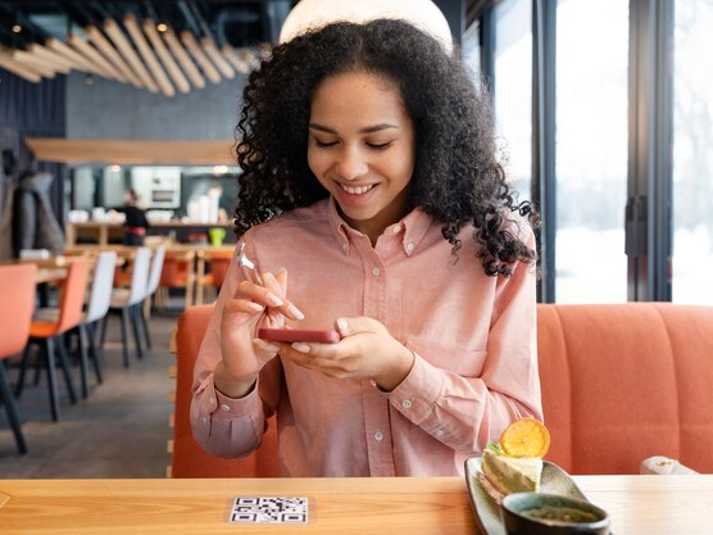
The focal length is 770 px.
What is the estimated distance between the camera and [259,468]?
1.76m

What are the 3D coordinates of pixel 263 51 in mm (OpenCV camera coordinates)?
(-196, -455, 1626)

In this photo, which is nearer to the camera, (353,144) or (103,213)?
(353,144)

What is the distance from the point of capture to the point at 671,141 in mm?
2452

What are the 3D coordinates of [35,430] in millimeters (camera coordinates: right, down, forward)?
(-1774, 899, 4256)

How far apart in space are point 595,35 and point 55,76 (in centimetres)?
1187

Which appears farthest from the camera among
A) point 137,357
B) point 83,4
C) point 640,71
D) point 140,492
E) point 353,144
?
point 83,4

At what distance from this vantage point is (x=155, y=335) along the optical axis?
323 inches

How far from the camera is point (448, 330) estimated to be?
136 centimetres

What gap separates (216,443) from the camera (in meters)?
1.34

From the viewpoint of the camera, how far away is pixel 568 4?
3.28 metres

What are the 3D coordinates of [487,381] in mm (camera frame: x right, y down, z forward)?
(225, 195, 1315)

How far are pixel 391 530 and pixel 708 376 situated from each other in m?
1.17

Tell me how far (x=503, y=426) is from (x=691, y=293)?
1.44 metres

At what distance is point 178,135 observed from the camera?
13.0 m

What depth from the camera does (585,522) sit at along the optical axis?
72 centimetres

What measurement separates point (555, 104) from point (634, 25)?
92 cm

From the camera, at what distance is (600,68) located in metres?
2.99

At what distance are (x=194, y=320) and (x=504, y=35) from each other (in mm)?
2995

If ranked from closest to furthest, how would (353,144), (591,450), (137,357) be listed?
1. (353,144)
2. (591,450)
3. (137,357)

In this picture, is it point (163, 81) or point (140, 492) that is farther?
point (163, 81)

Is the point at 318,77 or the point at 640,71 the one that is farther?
the point at 640,71

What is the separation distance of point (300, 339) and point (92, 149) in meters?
11.6
